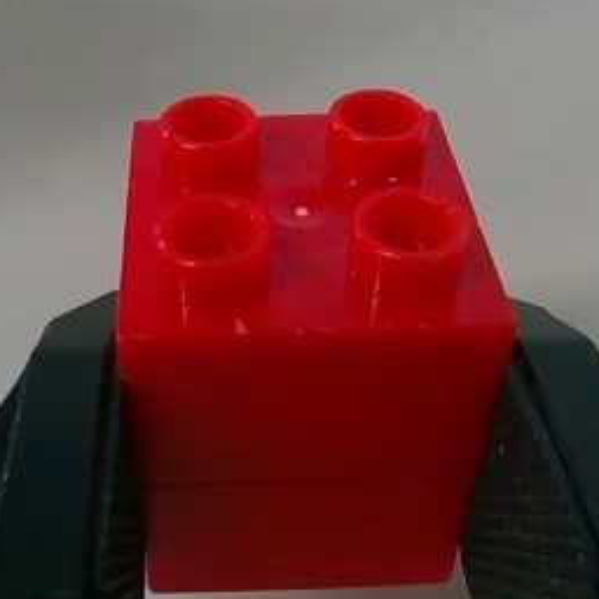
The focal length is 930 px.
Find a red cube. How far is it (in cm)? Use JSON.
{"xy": [314, 333], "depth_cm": 7.0}
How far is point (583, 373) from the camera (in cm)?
7.1
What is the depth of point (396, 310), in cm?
7.1
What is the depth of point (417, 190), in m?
0.07
